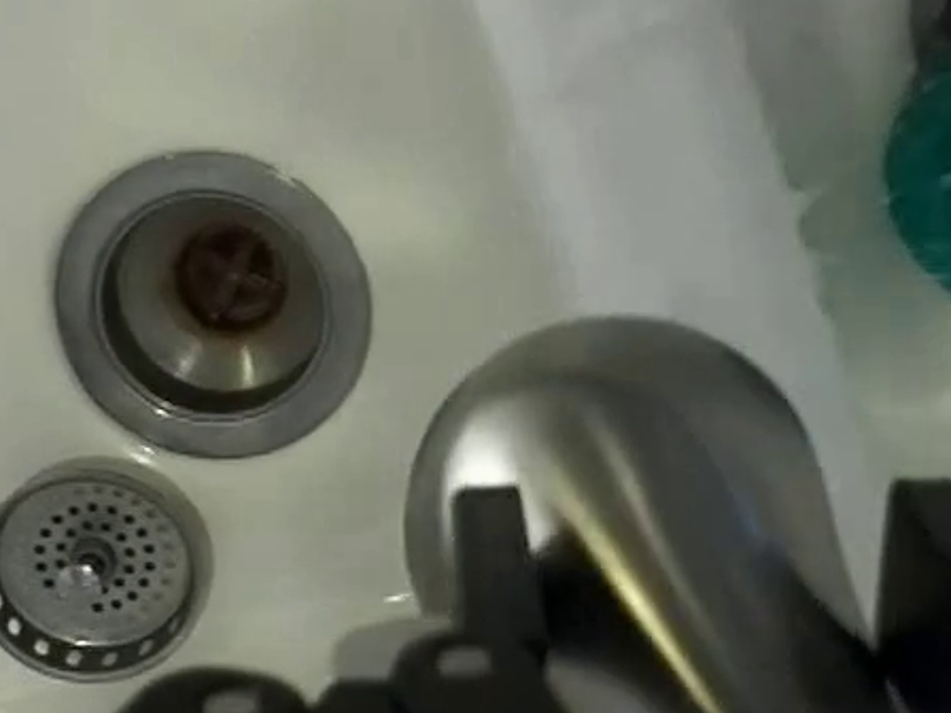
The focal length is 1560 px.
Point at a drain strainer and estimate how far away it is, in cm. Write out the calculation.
Pixel: (88, 565)
Edges: (90, 467), (90, 677)
Span in the image = 677 - 467 = 210 px
Physical span ≈ 7.8 cm
Depth = focal length × physical span / span in the image = 1560 × 7.8 / 210 = 57.9 cm
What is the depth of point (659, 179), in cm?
36.7
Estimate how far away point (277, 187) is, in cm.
54.5
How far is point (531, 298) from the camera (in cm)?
55.4
